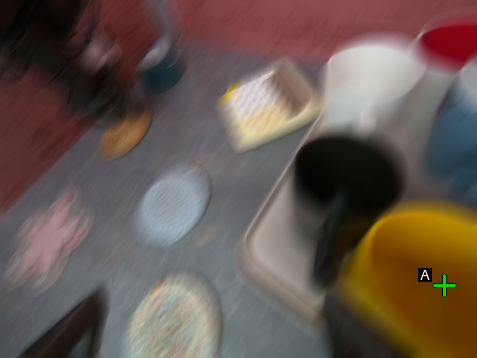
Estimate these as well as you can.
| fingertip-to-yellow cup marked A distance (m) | 0.20 |
